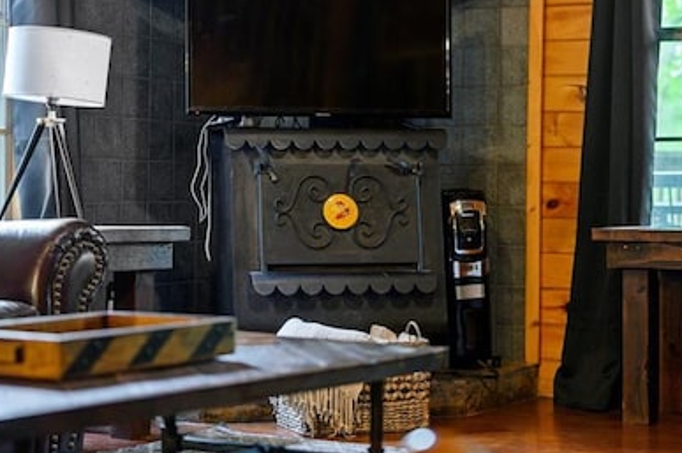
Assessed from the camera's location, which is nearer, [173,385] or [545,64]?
[173,385]

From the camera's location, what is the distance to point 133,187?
18.2 feet

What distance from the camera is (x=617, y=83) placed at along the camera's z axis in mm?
5485

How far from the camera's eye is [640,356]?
16.8 ft

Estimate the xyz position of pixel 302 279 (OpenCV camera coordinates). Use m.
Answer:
(-0.14, 0.18, 5.26)

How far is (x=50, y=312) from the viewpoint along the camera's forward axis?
3.81 metres

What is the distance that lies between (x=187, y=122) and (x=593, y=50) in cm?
158

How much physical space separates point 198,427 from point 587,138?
1.83 metres

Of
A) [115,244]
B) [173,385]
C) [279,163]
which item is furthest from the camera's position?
[279,163]

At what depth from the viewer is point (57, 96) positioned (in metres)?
4.53

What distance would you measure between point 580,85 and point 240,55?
1328 millimetres

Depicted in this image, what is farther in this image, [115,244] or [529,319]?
[529,319]

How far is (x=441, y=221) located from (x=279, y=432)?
110 cm

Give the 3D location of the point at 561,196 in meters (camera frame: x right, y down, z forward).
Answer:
(0.85, -0.12, 5.78)

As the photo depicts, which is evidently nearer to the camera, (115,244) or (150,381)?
(150,381)

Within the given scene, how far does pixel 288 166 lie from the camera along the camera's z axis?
5.32m

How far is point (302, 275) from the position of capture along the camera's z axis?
528 cm

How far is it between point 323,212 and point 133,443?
120 cm

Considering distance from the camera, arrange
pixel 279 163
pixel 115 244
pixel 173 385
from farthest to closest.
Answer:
pixel 279 163
pixel 115 244
pixel 173 385

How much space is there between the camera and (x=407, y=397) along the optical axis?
4794mm

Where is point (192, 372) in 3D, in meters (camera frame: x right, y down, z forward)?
(-0.21, 0.21, 2.19)

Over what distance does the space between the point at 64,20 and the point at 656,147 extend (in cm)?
228

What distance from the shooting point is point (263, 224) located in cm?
527
